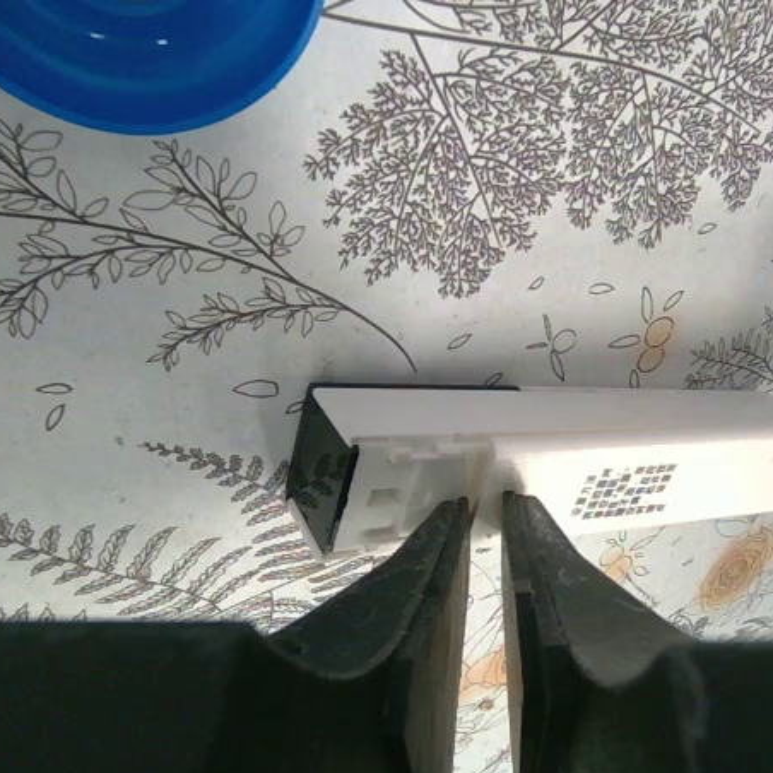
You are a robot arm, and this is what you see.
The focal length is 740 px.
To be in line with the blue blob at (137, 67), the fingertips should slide 4.3 cm to the left.
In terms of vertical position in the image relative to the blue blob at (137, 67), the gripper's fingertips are further down.
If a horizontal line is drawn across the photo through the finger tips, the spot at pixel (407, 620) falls below it.
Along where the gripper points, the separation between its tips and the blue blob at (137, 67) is 1.2 cm.
